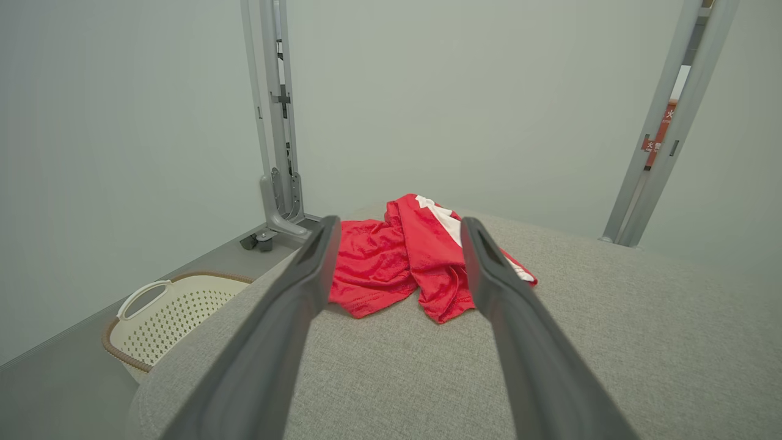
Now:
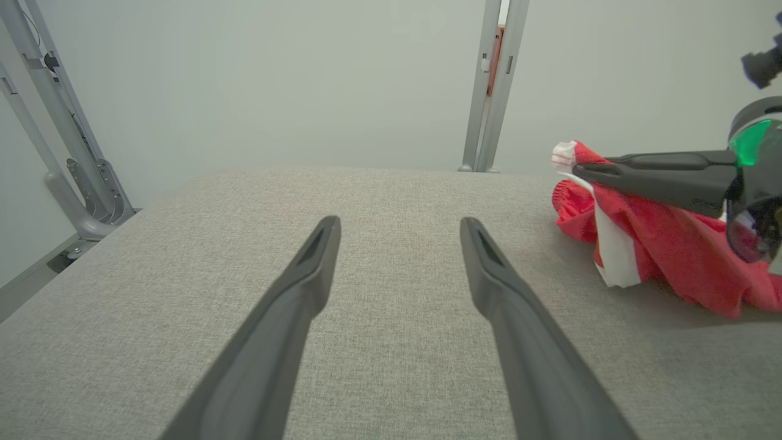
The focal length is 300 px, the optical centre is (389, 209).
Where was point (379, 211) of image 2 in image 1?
[539, 260]
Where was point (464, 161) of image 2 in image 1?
[606, 232]
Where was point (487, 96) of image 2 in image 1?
[645, 171]
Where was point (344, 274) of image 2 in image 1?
hidden
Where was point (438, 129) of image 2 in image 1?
[584, 196]
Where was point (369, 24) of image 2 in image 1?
[535, 98]
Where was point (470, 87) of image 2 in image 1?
[627, 161]
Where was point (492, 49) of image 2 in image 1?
[658, 129]
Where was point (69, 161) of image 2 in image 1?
[274, 169]
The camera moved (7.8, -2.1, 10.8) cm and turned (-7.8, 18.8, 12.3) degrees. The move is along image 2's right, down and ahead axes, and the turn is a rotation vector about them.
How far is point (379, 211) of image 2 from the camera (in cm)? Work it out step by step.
Same point in image 1: (539, 260)
Lens distortion: small
Without the rotation = (539, 260) rotated by (7.8, -18.8, -12.3) degrees = (432, 196)
Shift in x = 432 − 379 = 53 px
Pixels from centre = 432 − 389 = 43 px
Depth = (focal length × move right − pixels from centre × move ahead) / shift = (300 × 7.8 − 43 × 10.8) / 53 = (2340 − 464.4) / 53 = 1875.6 / 53 = 35.4 cm
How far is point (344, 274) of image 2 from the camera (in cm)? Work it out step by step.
Same point in image 1: hidden, so can't triangulate
Estimated depth ≈ 26.3 cm
